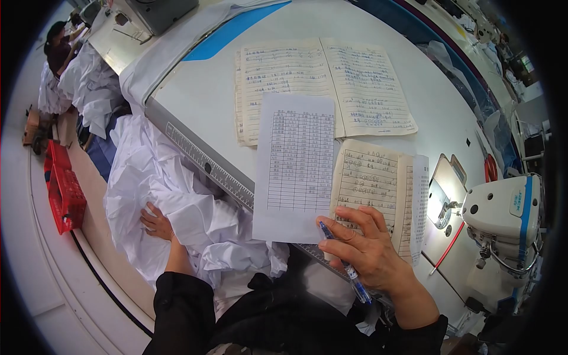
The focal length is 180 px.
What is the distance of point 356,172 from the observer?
23.8cm

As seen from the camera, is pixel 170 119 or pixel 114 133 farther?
pixel 114 133

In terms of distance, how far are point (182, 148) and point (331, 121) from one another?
9.11 inches

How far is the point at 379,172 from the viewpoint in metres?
0.235

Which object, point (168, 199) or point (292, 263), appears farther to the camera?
point (292, 263)

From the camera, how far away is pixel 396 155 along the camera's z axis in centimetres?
23.5

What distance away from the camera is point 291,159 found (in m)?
0.241

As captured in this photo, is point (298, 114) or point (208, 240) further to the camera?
point (208, 240)

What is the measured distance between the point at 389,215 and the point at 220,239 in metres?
0.365

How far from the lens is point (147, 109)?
26.6 centimetres

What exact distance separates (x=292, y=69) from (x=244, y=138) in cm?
13.4

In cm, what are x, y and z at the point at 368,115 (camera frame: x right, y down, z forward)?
(13.7, -10.0, 23.6)

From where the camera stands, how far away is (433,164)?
0.236 meters

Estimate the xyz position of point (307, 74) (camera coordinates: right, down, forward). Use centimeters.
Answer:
(4.6, -16.5, 24.4)

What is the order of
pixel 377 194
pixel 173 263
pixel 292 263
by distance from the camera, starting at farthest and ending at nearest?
pixel 292 263
pixel 173 263
pixel 377 194

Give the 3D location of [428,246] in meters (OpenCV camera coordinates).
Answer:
(0.272, 0.114, 0.228)

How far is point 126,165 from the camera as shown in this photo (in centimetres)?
39.4

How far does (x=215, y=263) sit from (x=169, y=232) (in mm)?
203

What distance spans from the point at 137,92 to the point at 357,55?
43.2 centimetres

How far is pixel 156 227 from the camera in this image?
429 millimetres

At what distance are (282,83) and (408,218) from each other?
279mm

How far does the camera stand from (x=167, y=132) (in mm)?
263

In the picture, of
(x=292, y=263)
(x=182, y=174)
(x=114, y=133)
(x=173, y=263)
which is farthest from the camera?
(x=114, y=133)
